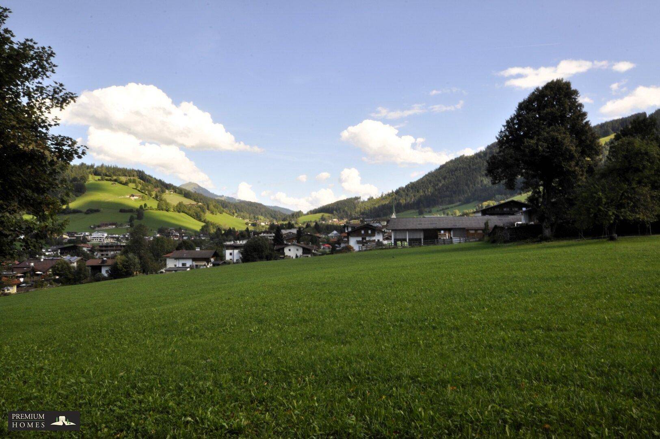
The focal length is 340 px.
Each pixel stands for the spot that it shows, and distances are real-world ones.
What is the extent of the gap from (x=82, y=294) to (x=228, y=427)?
114ft

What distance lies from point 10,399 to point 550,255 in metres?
27.0

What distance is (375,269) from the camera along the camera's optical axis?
2534cm

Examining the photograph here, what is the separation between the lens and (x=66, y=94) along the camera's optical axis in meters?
15.6

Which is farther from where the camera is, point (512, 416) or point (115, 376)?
point (115, 376)

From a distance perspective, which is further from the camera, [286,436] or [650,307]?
[650,307]

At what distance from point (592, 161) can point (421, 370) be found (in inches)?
1720

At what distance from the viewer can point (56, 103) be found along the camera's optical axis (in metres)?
15.4

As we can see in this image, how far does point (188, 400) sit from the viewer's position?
591 cm

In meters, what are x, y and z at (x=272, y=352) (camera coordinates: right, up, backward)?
(-1.33, -3.10, -7.98)

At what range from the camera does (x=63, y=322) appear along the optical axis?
1641 centimetres

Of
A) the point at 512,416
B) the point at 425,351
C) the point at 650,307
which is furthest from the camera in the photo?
the point at 650,307

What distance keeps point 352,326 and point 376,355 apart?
8.32ft

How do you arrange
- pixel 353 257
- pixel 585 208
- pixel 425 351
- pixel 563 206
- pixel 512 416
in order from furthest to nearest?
pixel 353 257 > pixel 563 206 > pixel 585 208 > pixel 425 351 > pixel 512 416

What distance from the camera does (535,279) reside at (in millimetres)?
14047

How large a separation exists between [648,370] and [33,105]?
21.0 meters

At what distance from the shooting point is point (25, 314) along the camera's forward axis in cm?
2141

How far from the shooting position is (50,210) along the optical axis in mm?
13758

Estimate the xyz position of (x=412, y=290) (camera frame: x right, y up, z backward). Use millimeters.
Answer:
(3509, -2999, -14570)

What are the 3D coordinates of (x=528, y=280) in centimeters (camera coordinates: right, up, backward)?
(812, -250, -1399)

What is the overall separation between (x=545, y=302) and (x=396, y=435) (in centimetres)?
794

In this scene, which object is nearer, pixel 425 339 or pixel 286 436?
pixel 286 436

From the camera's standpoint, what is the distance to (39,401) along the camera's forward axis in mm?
6277
